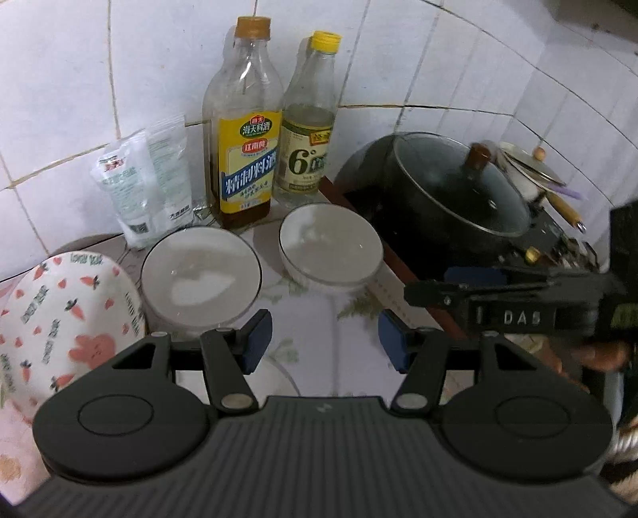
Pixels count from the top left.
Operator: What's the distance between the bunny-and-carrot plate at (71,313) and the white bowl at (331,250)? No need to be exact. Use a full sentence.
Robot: The 3D distance between the bunny-and-carrot plate at (71,313) and the white bowl at (331,250) comes to 321mm.
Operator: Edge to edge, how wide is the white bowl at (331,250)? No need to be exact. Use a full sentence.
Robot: Side to side, the width of the white bowl at (331,250) is about 119mm.
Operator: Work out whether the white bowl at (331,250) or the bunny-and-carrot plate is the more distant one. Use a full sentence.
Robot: Of the two, the white bowl at (331,250) and the bunny-and-carrot plate, the farther is the white bowl.
